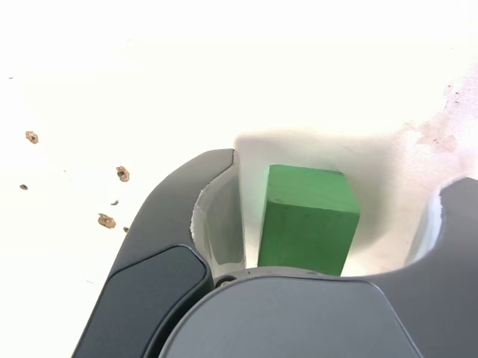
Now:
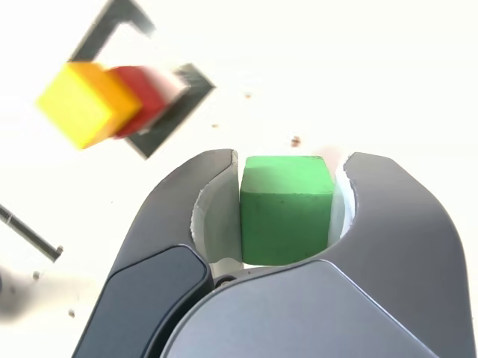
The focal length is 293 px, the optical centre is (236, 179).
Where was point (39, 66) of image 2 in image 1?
out of view
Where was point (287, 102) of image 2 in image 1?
[81, 127]
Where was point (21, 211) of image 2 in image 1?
out of view
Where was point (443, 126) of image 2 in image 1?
[306, 80]
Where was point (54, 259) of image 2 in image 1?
out of view
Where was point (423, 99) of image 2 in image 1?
[253, 51]
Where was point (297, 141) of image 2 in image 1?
[125, 172]
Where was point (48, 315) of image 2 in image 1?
out of view
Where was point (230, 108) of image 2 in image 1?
[25, 159]
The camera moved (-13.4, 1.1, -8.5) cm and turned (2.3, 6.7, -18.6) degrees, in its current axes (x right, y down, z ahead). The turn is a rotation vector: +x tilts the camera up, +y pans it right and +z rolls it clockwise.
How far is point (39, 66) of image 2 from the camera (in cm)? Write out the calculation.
In image 1: out of view, so can't triangulate
Depth: about 25.7 cm
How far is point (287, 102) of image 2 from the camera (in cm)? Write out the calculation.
In image 1: (81, 127)
Lens distortion: small
With the camera's turn undone = (81, 127) rotated by (-2.3, -6.7, 18.6) degrees = (62, 81)
Shift in x = 62 - 287 = -225 px
Pixels from centre = 62 - 236 = -174 px
Depth = (focal length * move right - pixels from centre * move ahead) / shift = (293 * (-13.4) - (-174) * (-8.5)) / (-225) = (-3926.2 - 1479) / (-225) = -5405.2 / (-225) = 24.0 cm
